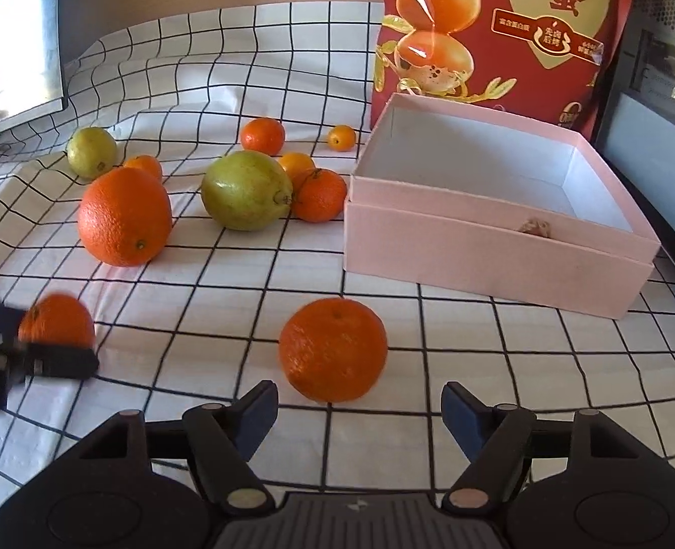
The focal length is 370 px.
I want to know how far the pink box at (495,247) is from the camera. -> 0.21 m
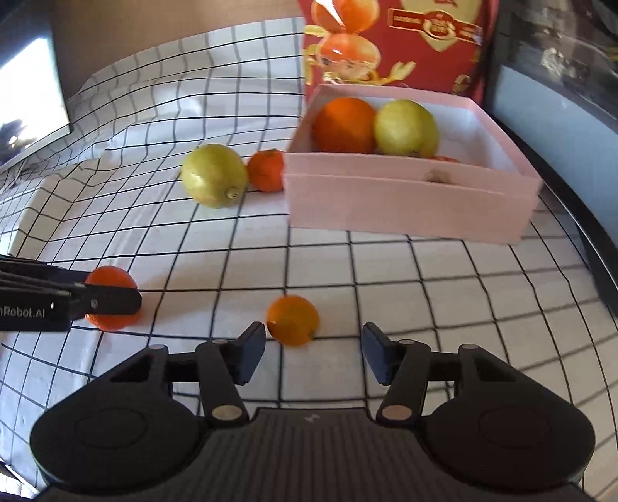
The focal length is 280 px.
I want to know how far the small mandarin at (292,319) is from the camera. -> 0.16 m
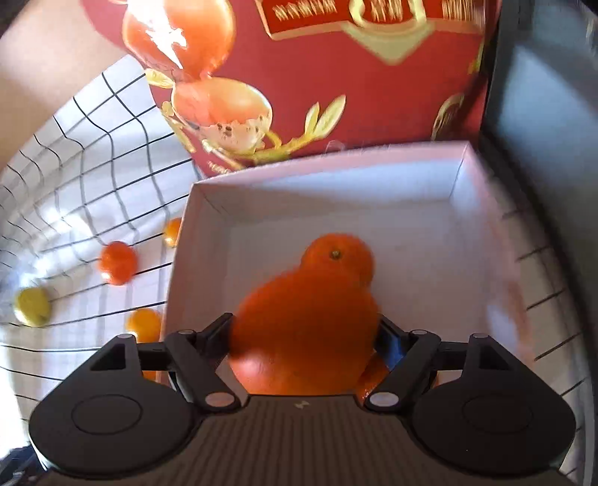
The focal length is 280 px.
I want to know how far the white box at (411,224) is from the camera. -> 0.21 m
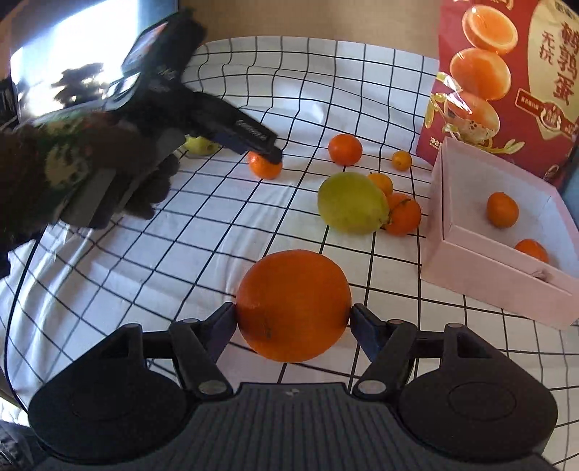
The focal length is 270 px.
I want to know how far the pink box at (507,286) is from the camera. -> 0.18 m
